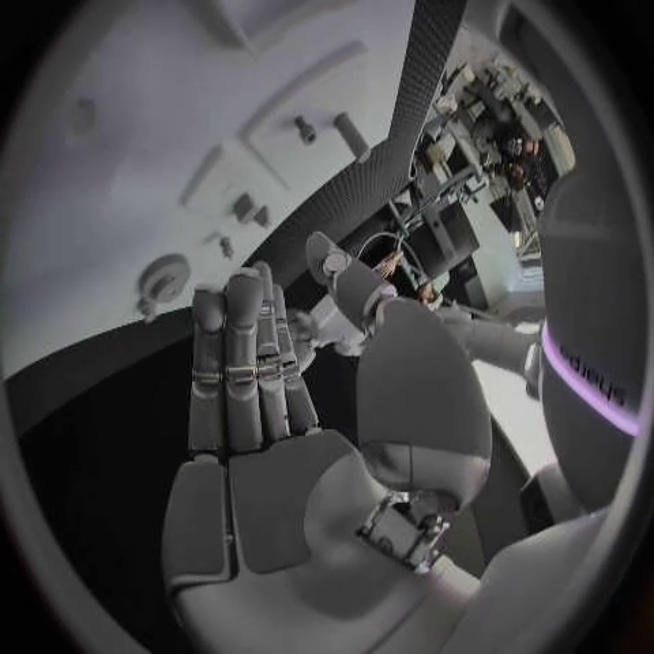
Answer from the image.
depth at the spot at pixel (206, 190)	0.120 meters
3D distance between the spot at pixel (196, 277) and the spot at pixel (308, 153)	0.196 meters
the spot at pixel (315, 202) camera range	0.290 meters
the spot at pixel (308, 153) distance from viewpoint	0.165 meters
estimated depth of the spot at pixel (285, 166)	0.164 meters
farther object (the spot at pixel (196, 277) | the spot at pixel (466, 173))	the spot at pixel (466, 173)
